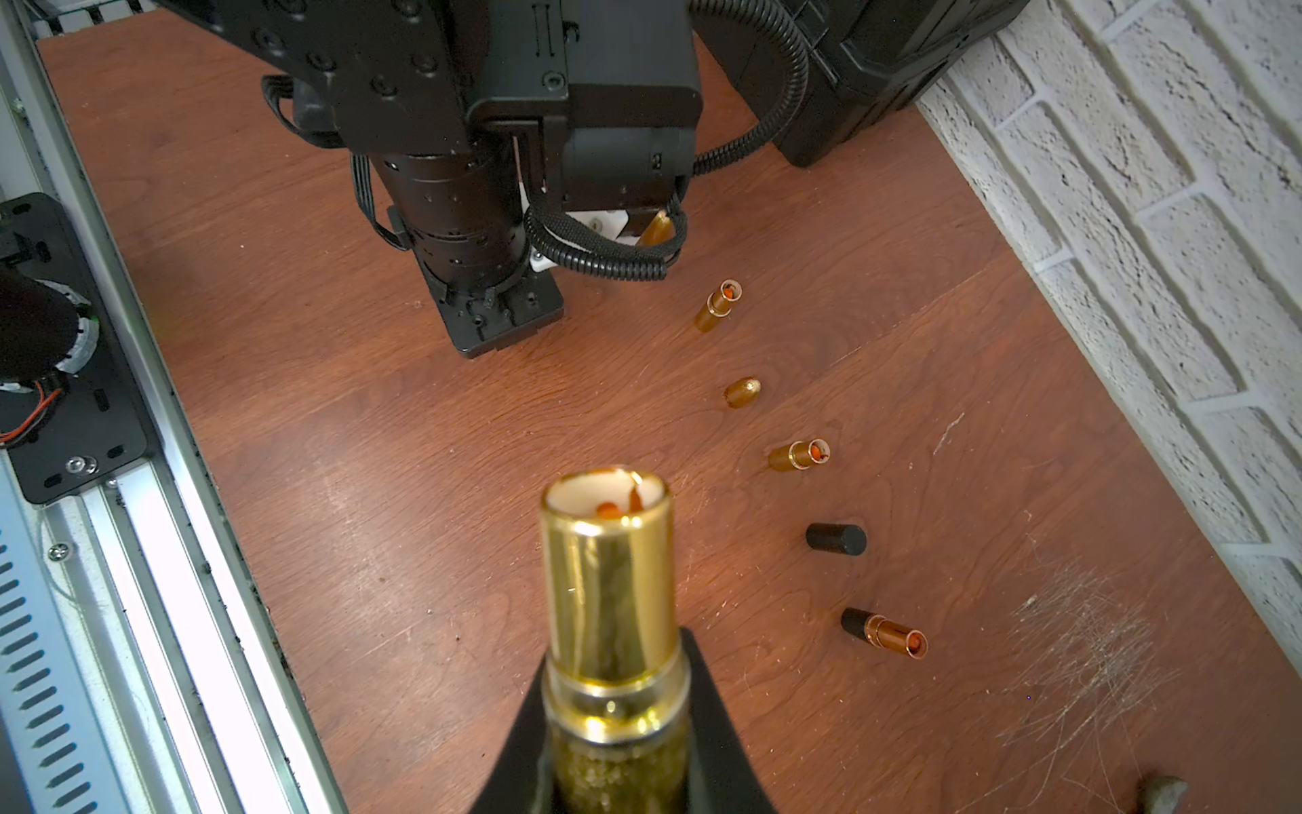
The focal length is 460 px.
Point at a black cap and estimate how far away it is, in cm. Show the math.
Location: (834, 538)
Edges: (805, 538), (866, 540)
Span in the image = sqrt((866 - 805)^2 + (540 - 538)^2) = 61 px
True span: about 4.5 cm
Depth = focal length * true span / span in the image = 460 * 4.5 / 61 = 33.9 cm
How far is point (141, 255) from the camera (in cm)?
32.7
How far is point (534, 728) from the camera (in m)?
0.063
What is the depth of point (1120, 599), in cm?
39.9
